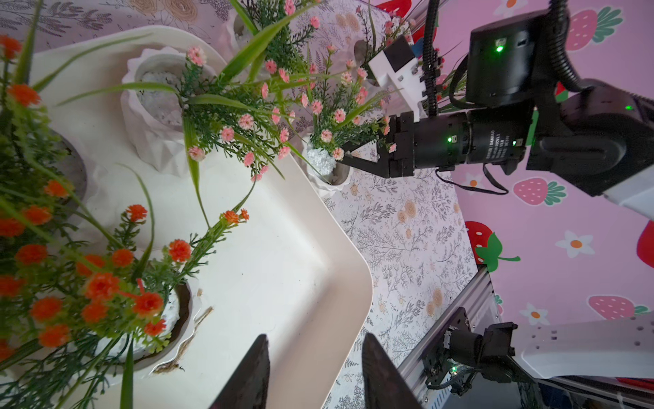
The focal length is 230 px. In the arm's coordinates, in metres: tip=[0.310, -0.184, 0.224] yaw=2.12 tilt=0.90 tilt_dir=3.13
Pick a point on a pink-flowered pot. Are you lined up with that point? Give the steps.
Pink-flowered pot: at (155, 95)
Spot straight below the gripper: (218, 299)
Offset right in the image ≈ -0.082 m
Offset up in the image ≈ 0.164 m
Image right, in the arm's axes = (cos(yaw), sin(yaw)) = (cos(2.12), sin(2.12)) = (-0.522, 0.853)
Image up, in the arm's axes = (-sin(yaw), cos(yaw)) = (-0.853, -0.522)
Move = offset right * image right + offset up * image up = -0.082 * (-0.522, 0.853) + 0.164 * (-0.853, -0.522) = (-0.097, -0.156) m
Target = tip + move = (0.310, -0.184) + (-0.097, -0.156) = (0.213, -0.340) m
Distance to move = sqrt((-0.097)^2 + (-0.156)^2) = 0.184 m
Lined up (within 0.02 m)? 0.184 >= 0.02, so no
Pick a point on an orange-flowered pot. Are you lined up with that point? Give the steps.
Orange-flowered pot: at (148, 319)
Spot straight below the gripper: (218, 299)
Offset right in the image ≈ -0.060 m
Offset up in the image ≈ 0.009 m, after correcting for the viewing angle (in raw pixels, the point is below the landing spot)
Image right, in the arm's axes = (cos(yaw), sin(yaw)) = (cos(2.12), sin(2.12)) = (-0.522, 0.853)
Image up, in the arm's axes = (-sin(yaw), cos(yaw)) = (-0.853, -0.522)
Move = offset right * image right + offset up * image up = -0.060 * (-0.522, 0.853) + 0.009 * (-0.853, -0.522) = (0.024, -0.056) m
Target = tip + move = (0.310, -0.184) + (0.024, -0.056) = (0.334, -0.240) m
Distance to move = sqrt(0.024^2 + (-0.056)^2) = 0.061 m
Lined up (within 0.02 m)? 0.061 >= 0.02, so no
